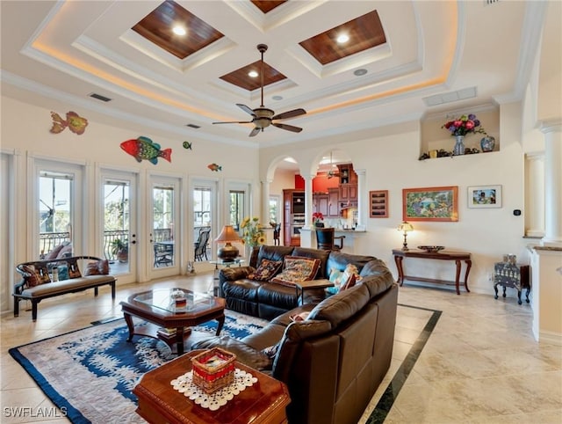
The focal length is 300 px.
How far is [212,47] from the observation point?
154 inches

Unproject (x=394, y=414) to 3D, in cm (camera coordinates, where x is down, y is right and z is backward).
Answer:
(142, 80, -211)

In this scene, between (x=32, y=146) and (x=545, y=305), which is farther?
(x=32, y=146)

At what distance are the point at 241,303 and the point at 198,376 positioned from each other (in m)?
2.88

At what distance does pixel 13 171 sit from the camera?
425cm

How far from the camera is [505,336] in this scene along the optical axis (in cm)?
338

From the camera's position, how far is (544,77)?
3.21 m

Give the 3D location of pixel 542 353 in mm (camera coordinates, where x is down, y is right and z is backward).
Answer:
(1395, 2586, -2986)

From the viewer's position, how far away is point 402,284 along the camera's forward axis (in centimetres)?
573

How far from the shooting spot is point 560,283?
3188mm

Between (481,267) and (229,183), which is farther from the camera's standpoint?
(229,183)

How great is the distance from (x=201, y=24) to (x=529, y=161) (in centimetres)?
531

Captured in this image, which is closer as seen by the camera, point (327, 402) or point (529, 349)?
point (327, 402)

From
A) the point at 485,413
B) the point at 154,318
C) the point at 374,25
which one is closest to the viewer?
the point at 485,413

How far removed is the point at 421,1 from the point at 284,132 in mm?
4308

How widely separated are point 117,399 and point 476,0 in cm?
447

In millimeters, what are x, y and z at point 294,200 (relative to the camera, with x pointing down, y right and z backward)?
(-458, 526, -11648)

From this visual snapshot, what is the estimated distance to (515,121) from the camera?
4.82 metres

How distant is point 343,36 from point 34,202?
495cm

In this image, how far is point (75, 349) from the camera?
3.04 m

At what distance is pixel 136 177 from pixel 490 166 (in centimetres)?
639

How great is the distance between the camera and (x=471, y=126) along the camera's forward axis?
5258 millimetres

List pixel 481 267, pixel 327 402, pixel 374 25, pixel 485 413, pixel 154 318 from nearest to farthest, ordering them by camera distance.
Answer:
pixel 327 402 → pixel 485 413 → pixel 154 318 → pixel 374 25 → pixel 481 267
